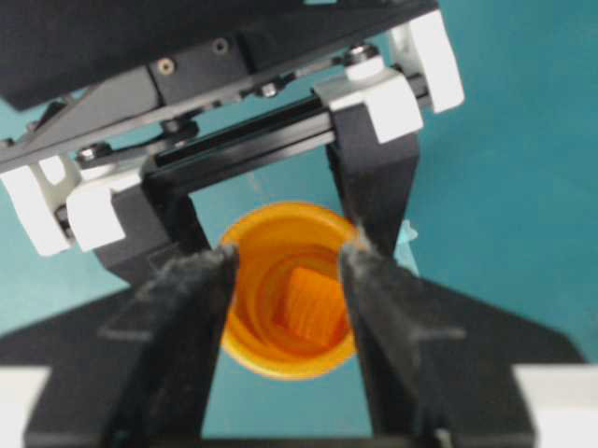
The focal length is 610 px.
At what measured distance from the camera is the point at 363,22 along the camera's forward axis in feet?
0.62

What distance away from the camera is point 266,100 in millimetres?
356

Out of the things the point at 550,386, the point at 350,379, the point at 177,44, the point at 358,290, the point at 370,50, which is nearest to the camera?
the point at 550,386

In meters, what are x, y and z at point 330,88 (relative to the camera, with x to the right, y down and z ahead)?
(0.013, -0.055, 0.231)

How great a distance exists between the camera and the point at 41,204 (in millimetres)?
220

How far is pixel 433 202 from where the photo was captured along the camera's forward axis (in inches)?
13.01

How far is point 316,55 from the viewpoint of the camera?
0.19 m

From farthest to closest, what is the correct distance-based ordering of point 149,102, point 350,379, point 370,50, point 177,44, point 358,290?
1. point 350,379
2. point 370,50
3. point 149,102
4. point 358,290
5. point 177,44

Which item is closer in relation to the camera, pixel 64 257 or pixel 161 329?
pixel 161 329

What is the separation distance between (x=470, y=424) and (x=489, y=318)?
0.078ft

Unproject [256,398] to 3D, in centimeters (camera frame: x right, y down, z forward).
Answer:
(-2.0, 8.6, 31.8)

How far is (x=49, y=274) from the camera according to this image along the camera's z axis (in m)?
0.35

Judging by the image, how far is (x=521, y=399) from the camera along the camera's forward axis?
0.08 metres

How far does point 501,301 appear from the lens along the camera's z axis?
0.31 meters

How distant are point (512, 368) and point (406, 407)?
0.130ft

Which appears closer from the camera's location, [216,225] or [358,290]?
[358,290]

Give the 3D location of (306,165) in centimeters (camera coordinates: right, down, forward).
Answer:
(0.6, -3.8, 34.5)

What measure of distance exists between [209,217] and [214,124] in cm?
5.6

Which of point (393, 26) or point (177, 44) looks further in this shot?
point (393, 26)

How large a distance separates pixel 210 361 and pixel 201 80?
9.3 centimetres

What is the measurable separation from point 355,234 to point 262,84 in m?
0.07

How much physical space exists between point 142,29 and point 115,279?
0.27 m

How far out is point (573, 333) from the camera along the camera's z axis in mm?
305
